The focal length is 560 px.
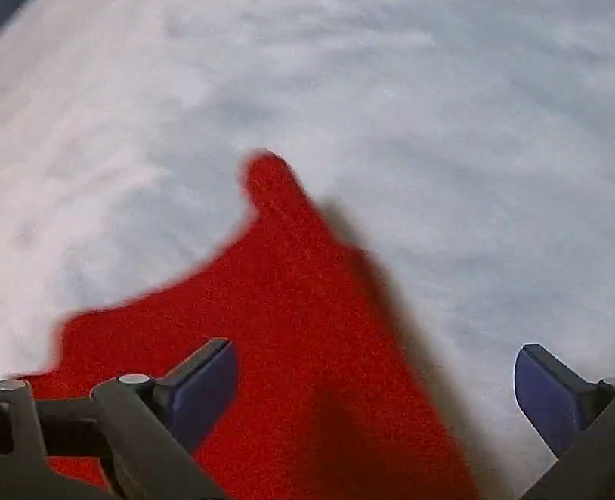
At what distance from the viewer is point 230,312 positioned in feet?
0.862

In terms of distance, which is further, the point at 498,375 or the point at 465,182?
the point at 465,182

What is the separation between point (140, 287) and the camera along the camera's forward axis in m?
0.361

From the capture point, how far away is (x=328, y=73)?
338 millimetres

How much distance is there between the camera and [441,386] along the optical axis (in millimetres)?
217

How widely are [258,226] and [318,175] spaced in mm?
44

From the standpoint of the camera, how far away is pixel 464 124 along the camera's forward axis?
26.3 centimetres

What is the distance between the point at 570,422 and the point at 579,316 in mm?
116

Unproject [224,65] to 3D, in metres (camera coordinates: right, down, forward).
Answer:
(-0.066, -0.139, 0.415)

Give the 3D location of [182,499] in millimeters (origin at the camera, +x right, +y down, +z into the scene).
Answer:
(-16, 31, 65)

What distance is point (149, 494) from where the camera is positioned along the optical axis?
0.066 metres

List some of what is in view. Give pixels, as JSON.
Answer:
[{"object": "sweater", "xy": [292, 354]}]

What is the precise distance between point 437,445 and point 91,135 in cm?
43.8

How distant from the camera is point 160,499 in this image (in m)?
0.065

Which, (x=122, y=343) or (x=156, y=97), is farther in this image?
(x=156, y=97)

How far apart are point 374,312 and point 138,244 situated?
21.1 centimetres

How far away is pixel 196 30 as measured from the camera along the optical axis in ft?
1.549

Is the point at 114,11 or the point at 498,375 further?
the point at 114,11
